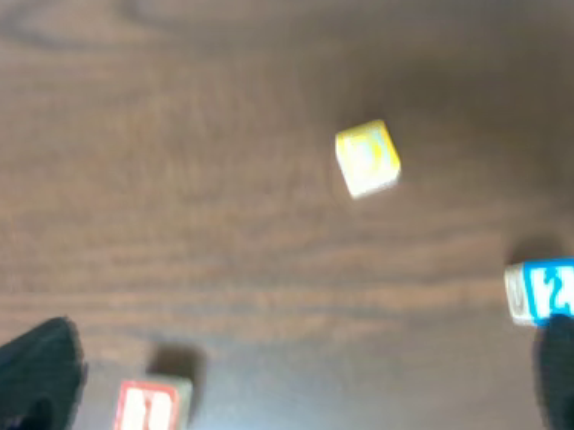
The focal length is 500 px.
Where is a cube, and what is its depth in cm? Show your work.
Pixel: (153, 403)
Opposite edges: (119, 408), (186, 419)
Span in the image = √((186 − 119)² + (419 − 408)²) = 68 px
Actual span ≈ 3.6 cm
Depth = focal length × actual span / span in the image = 500 × 3.6 / 68 = 26.5 cm
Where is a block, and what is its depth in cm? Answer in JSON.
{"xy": [544, 282], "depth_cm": 25.8}
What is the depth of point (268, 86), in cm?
33.2
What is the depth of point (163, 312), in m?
0.30
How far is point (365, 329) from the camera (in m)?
0.29
